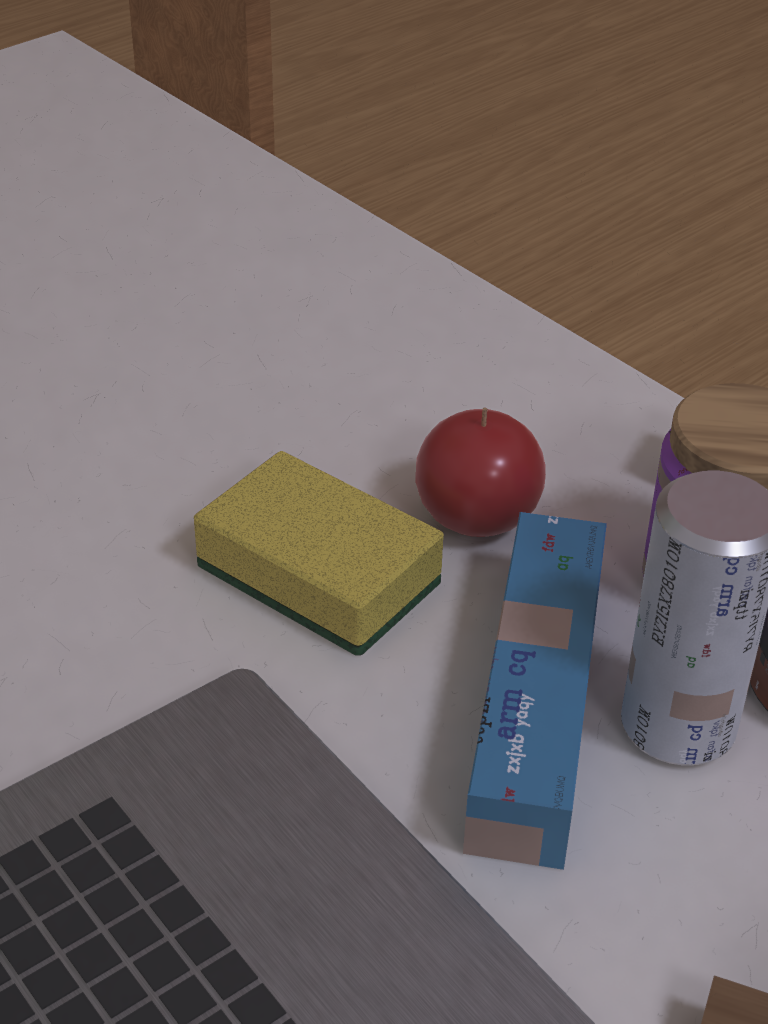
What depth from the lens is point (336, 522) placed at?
0.788m

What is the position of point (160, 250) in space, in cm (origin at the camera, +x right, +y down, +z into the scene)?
(-14.6, -17.1, 104.3)

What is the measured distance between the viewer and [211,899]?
0.645 meters

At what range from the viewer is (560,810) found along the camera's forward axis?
25.52 inches

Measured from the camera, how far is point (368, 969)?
621 millimetres

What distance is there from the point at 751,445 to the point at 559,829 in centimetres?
20.2

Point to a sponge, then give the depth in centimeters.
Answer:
[319, 551], 77.1 centimeters

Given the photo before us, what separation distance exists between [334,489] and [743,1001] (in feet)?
1.072

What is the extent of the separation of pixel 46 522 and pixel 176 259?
26.4cm

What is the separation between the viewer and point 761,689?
0.738 m

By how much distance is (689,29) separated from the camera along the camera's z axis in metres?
3.176

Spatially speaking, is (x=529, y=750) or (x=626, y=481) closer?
(x=529, y=750)

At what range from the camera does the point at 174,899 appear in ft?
2.110

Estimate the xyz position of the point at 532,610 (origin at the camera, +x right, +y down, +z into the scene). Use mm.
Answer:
(68, 45, 734)

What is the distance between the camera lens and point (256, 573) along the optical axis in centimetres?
78.1

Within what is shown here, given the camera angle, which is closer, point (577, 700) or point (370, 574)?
point (577, 700)

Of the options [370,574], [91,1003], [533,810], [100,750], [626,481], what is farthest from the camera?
[626,481]

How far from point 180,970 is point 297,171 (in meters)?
0.658
